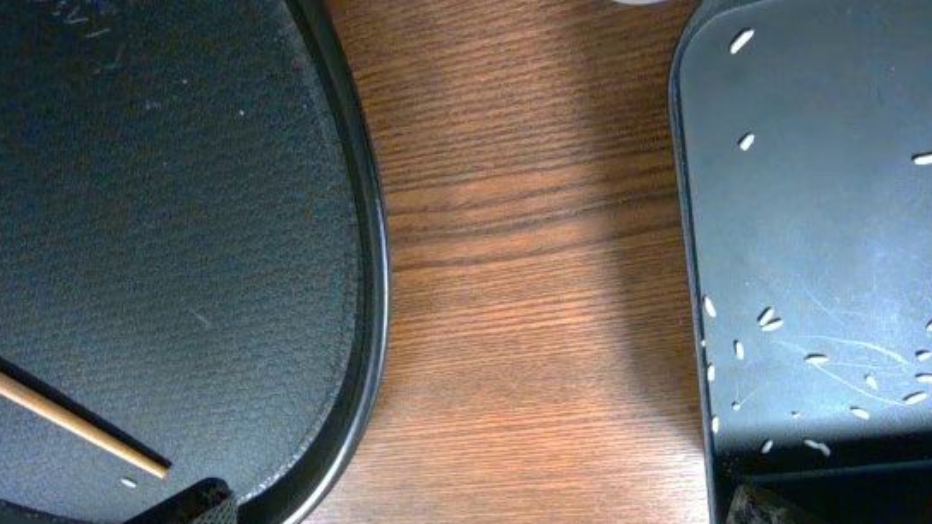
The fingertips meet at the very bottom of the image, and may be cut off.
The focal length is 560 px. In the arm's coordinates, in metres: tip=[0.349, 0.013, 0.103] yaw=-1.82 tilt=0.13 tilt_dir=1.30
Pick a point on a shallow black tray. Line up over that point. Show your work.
Shallow black tray: at (831, 228)
Spot straight below the gripper: (520, 276)
Error right in the image ≈ 0.096 m
Error up in the image ≈ 0.022 m
Image right, in the arm's axes = (cos(yaw), sin(yaw)) = (cos(-1.82), sin(-1.82)) = (-0.247, -0.969)
Image up, in the arm's axes = (-sin(yaw), cos(yaw)) = (0.969, -0.247)
Move = error right * image right + error up * image up = 0.096 * (-0.247, -0.969) + 0.022 * (0.969, -0.247) = (-0.002, -0.098) m
New position = tip + move = (0.349, 0.013) + (-0.002, -0.098) = (0.347, -0.085) m
Length of the move = sqrt((-0.002)^2 + (-0.098)^2) = 0.098 m
Lined up before the move (within 0.02 m)? 0.098 >= 0.02, so no
